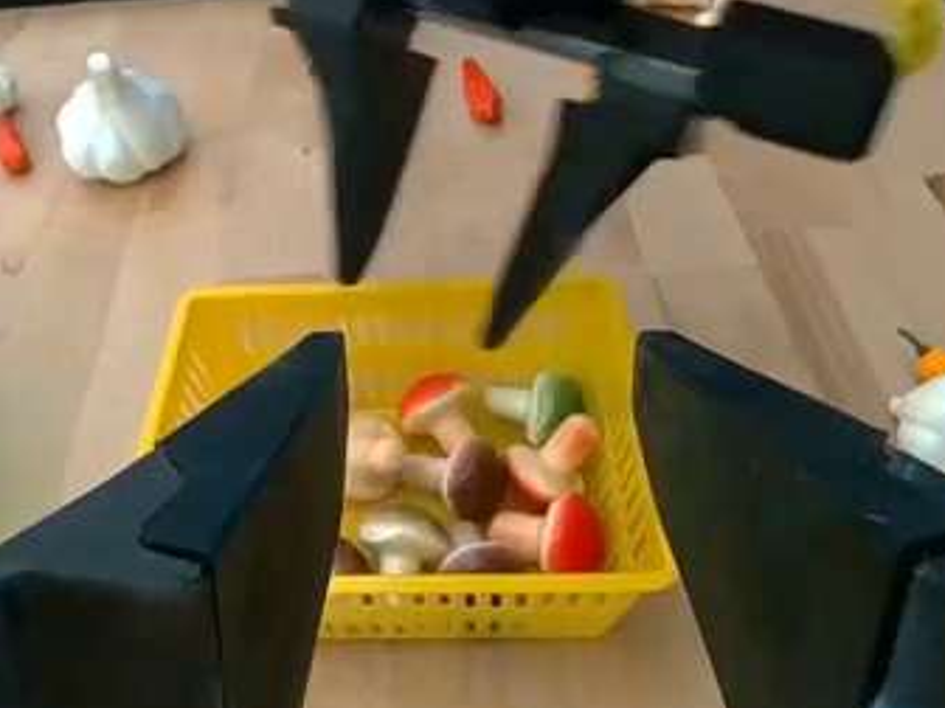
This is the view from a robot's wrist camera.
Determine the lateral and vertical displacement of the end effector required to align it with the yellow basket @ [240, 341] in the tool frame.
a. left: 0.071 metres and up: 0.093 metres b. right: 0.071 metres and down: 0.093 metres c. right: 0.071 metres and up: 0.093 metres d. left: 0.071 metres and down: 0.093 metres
d. left: 0.071 metres and down: 0.093 metres
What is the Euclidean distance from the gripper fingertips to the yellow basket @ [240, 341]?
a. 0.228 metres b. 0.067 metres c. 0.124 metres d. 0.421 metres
a. 0.228 metres
